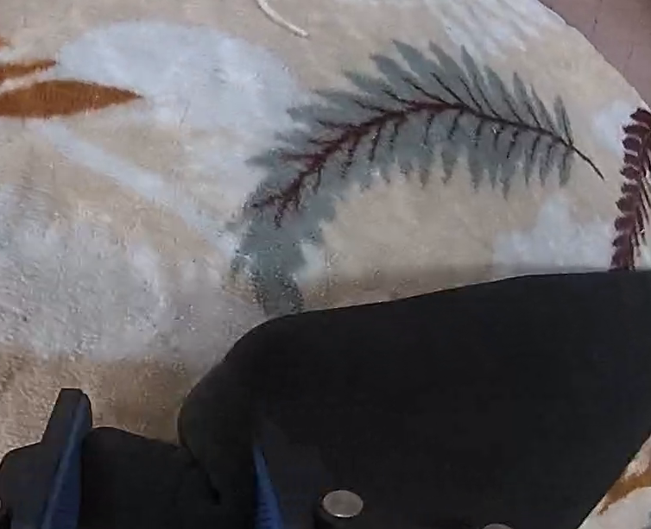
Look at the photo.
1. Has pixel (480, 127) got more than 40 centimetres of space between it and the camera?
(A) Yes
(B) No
B
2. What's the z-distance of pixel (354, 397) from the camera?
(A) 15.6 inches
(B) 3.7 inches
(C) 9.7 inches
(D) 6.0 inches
D
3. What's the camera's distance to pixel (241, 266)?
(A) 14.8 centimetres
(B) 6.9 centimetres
A
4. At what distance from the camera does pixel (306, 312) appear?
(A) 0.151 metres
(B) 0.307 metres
A
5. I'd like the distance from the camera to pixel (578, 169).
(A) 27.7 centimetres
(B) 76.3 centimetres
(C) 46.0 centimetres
A
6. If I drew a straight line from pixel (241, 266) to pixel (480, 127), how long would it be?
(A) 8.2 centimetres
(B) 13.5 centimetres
B
